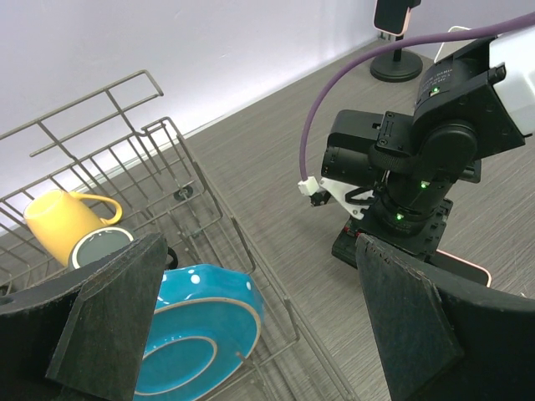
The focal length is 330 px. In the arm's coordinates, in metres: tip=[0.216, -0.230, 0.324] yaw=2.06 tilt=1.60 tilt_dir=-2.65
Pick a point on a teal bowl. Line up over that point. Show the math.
Teal bowl: at (209, 312)
Spot straight below the gripper: (307, 391)
Gap right in the image ≈ -0.067 m
Gap up in the image ≈ 0.027 m
Image right, in the arm's axes = (cos(yaw), sin(yaw)) = (cos(2.06), sin(2.06)) = (-0.470, 0.883)
Image up, in the arm's axes = (-sin(yaw), cos(yaw)) = (-0.883, -0.470)
Move = gap right × image right + gap up × image up = -0.067 × (-0.470, 0.883) + 0.027 × (-0.883, -0.470) = (0.008, -0.072) m
New position = tip + move = (0.216, -0.230) + (0.008, -0.072) = (0.224, -0.302) m
Distance to move = √(0.008² + (-0.072)²) = 0.072 m
Lined up before the move (within 0.02 m)? 0.072 ≥ 0.02, so no
